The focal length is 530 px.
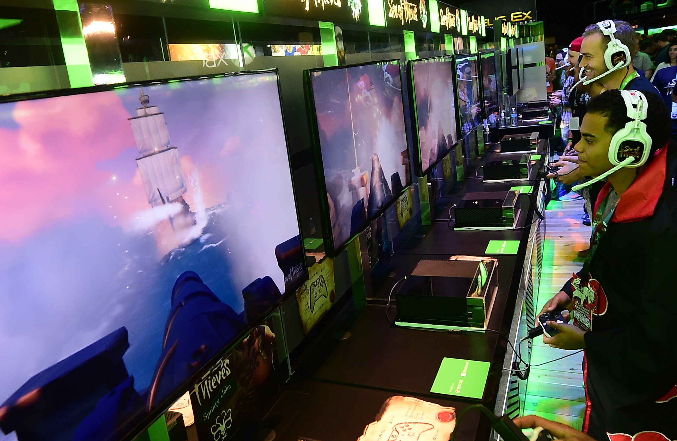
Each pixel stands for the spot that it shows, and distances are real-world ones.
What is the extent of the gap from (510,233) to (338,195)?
144 centimetres

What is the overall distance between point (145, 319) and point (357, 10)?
2614 mm

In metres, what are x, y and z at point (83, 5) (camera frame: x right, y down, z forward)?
(-0.67, -0.57, 1.30)

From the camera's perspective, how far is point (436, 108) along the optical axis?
3.84m

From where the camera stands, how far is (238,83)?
1.53 meters

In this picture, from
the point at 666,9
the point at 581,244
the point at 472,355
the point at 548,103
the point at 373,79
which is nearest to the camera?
the point at 472,355

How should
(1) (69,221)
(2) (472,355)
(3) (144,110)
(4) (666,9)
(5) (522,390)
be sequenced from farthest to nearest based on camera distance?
(4) (666,9)
(5) (522,390)
(2) (472,355)
(3) (144,110)
(1) (69,221)

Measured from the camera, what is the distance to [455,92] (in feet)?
14.6

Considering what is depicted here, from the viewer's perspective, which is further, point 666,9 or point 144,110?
point 666,9

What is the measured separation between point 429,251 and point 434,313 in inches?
35.9

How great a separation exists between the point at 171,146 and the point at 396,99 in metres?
1.89

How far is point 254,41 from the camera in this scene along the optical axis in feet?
8.07

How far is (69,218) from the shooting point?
0.97 m

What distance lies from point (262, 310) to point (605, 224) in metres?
1.39

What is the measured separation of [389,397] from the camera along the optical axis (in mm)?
1795

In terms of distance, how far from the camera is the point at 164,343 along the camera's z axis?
1.23m

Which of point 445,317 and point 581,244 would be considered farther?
point 581,244

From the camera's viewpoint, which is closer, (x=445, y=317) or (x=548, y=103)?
(x=445, y=317)

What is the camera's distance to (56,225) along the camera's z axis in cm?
94

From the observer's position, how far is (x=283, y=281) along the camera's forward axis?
1.76 m

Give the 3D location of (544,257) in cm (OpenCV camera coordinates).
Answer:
(195, 35, 530)

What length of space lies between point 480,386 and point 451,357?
21 cm

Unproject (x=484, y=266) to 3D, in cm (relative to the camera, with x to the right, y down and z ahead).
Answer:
(63, 20, 239)
